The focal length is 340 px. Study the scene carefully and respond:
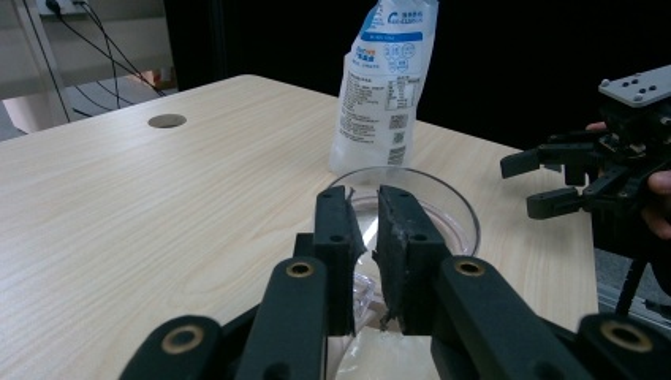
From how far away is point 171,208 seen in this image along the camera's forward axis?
320mm

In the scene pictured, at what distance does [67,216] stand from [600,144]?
48.9cm

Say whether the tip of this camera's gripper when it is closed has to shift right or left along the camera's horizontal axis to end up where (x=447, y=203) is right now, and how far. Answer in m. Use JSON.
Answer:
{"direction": "right", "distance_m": 0.048}

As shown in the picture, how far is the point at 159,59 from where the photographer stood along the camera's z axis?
1.631 m

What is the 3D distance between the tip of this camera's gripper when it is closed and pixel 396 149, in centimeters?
24.8

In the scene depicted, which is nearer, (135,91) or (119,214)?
(119,214)

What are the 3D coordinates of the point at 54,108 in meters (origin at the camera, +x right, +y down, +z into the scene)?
(-1.153, -0.336, 1.397)

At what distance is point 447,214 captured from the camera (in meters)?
0.178

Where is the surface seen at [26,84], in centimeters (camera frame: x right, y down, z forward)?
(-117.0, -40.0, 129.0)

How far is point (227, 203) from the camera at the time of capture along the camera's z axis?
0.335 metres

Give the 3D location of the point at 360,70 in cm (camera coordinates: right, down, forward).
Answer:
(2.2, -11.0, 31.4)

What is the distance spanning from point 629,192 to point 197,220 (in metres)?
0.372

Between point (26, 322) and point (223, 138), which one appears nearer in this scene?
point (26, 322)

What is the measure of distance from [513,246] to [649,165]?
12.9 cm

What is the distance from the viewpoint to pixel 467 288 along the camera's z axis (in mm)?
66

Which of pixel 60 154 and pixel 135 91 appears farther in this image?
pixel 135 91

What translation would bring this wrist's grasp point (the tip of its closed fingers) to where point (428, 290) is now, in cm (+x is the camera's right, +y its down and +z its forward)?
(1.2, 1.6, -3.4)

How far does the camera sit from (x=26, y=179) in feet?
1.089

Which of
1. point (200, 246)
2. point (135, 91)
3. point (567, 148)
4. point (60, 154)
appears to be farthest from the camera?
point (135, 91)

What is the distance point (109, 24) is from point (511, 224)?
1.713 m

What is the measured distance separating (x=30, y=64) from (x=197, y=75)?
589mm

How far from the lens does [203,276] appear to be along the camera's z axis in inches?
10.08

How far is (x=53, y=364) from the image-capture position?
19.2 cm

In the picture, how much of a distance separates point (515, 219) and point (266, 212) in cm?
25.8

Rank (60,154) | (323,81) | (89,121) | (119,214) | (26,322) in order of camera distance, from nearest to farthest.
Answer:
(26,322)
(119,214)
(60,154)
(89,121)
(323,81)

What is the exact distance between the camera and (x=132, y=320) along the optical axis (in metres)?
0.219

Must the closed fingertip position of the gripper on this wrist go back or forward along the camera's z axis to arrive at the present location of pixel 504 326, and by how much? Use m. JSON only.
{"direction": "back", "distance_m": 0.057}
